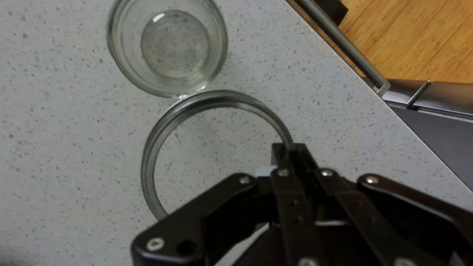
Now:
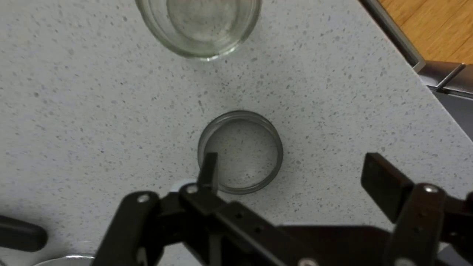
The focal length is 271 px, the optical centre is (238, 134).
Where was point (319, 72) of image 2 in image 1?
[290, 101]
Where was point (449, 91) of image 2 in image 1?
[419, 108]
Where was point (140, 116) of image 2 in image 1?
[117, 151]
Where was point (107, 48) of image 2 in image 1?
[82, 87]
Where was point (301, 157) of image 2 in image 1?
hidden
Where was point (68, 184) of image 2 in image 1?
[45, 224]
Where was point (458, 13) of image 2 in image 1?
[423, 33]
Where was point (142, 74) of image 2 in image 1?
[118, 111]
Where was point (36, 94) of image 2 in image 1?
[11, 136]
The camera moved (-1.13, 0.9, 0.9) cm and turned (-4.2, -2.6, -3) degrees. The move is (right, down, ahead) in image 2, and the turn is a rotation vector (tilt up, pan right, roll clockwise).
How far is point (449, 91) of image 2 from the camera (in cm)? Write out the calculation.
Same point in image 1: (419, 108)
Lens distortion: small
With the camera's turn undone = (419, 108) rotated by (4.2, 2.6, 3) degrees = (441, 97)
Shift in x = 441 - 449 = -8 px, too small to triangulate
Depth by eye ≈ 55.6 cm
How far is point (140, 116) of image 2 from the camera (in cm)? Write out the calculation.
Same point in image 1: (117, 151)
Lens distortion: small
With the camera's turn undone = (117, 151) rotated by (4.2, 2.6, 3) degrees = (131, 125)
Shift in x = 131 - 140 = -9 px, too small to triangulate
Depth by eye ≈ 26.5 cm
